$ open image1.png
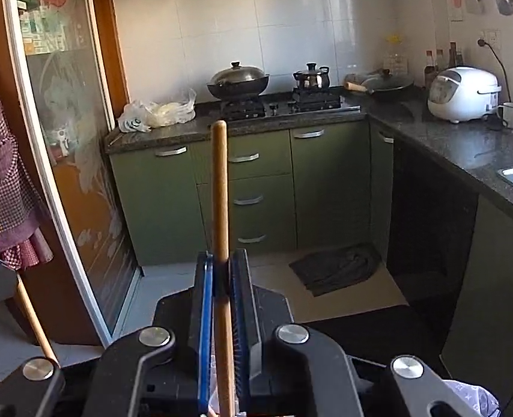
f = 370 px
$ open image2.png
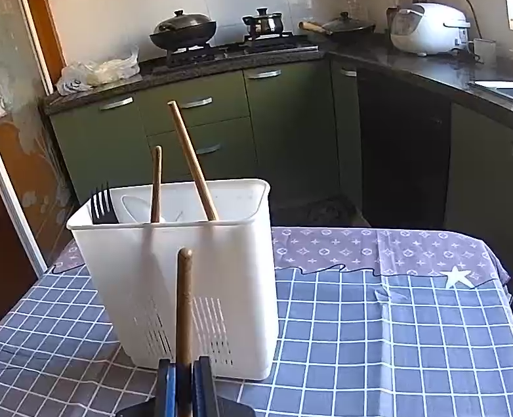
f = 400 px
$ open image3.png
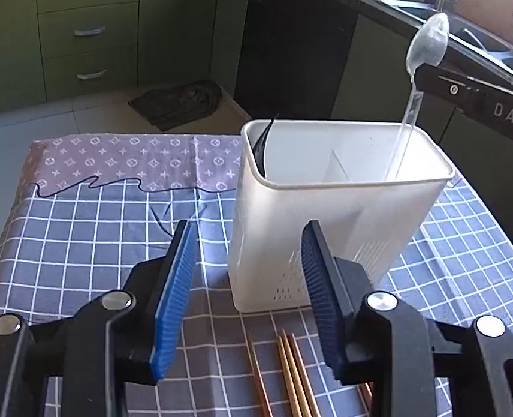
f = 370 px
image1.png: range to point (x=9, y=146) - 104cm
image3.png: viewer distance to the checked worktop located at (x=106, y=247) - 33cm
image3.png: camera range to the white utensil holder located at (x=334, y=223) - 23cm
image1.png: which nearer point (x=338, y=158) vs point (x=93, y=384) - point (x=93, y=384)
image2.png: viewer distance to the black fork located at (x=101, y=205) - 31cm
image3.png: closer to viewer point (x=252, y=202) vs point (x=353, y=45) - point (x=252, y=202)
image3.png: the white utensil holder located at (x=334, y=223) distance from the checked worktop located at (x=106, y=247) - 22cm
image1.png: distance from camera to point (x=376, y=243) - 188cm
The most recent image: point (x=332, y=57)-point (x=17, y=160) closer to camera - point (x=332, y=57)
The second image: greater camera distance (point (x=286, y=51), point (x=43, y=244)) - point (x=286, y=51)
